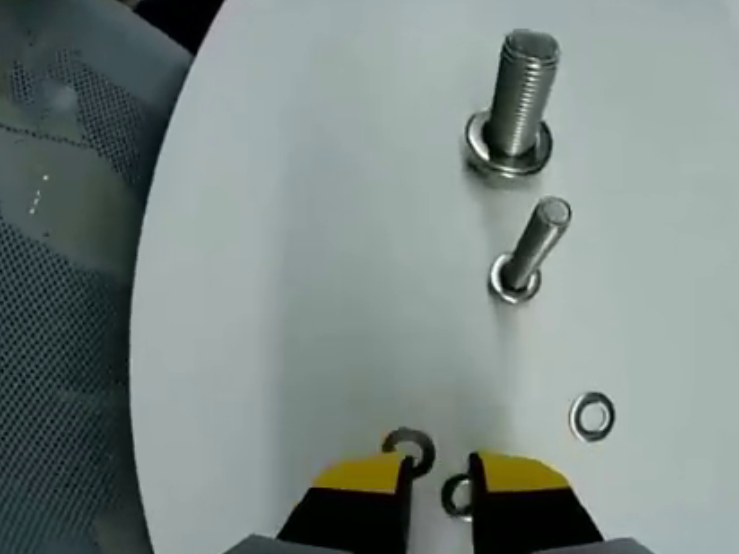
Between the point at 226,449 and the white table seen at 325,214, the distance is 110 mm.
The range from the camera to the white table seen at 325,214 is 165 mm.
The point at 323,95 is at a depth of 188 mm.
